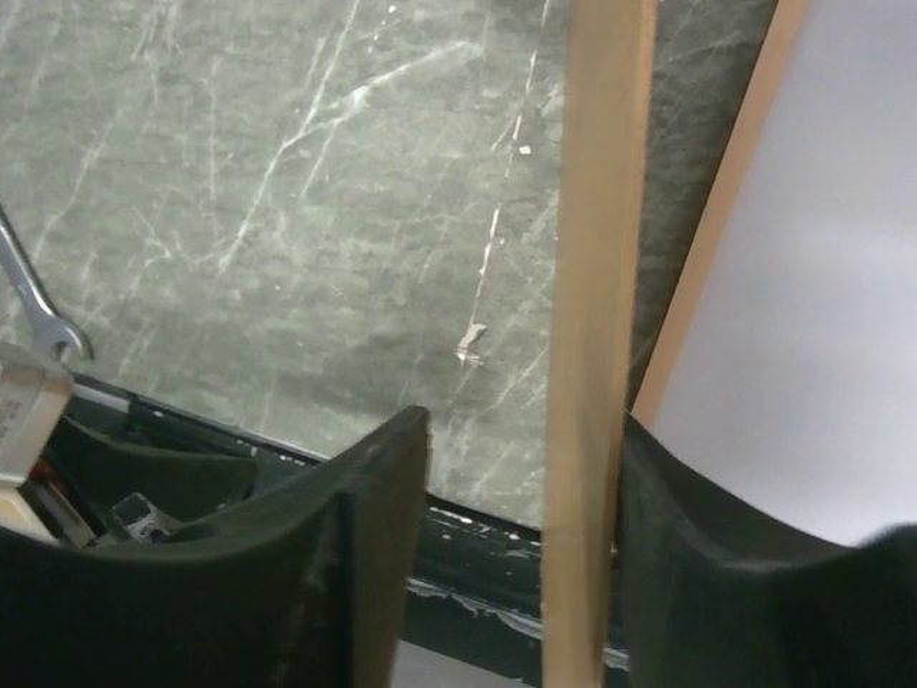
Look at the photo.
Is the target, the plain white rectangular sheet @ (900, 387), left or right of where the fingers are?
Answer:
Right
Could you estimate how far the plain white rectangular sheet is from the camera, in metres?
Answer:
~0.39 meters
